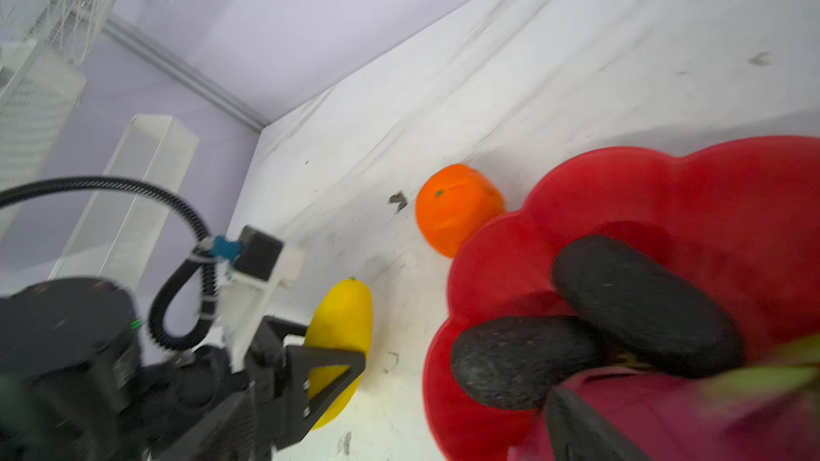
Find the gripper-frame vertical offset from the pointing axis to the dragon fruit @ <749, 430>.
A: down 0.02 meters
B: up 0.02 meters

A

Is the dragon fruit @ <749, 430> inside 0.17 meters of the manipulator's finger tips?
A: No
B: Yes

B

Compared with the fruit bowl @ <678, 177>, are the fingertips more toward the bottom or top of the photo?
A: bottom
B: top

A

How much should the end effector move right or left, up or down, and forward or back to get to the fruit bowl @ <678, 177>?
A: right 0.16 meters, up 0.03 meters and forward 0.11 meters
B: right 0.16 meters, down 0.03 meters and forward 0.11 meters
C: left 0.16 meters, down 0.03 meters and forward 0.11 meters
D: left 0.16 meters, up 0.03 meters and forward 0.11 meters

A

